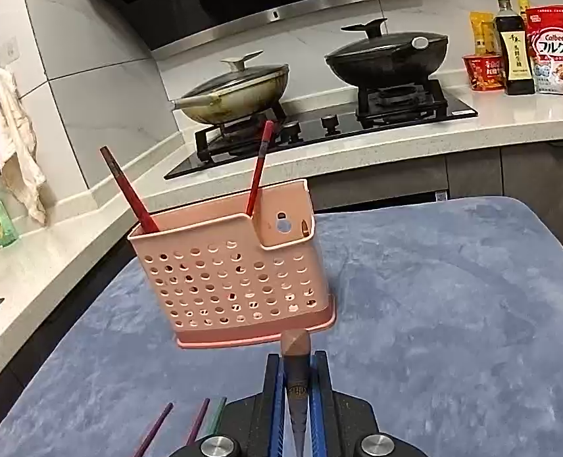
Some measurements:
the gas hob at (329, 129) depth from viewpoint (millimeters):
932
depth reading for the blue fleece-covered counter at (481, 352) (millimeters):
324
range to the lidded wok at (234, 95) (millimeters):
973
